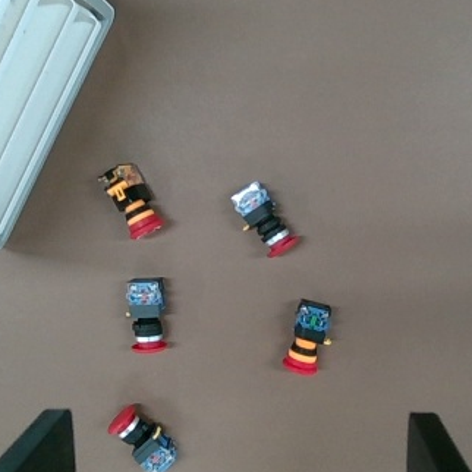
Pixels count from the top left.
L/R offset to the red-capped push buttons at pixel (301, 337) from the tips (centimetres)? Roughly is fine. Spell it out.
Four centimetres to the right.

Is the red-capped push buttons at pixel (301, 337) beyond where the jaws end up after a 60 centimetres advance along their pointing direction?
No.

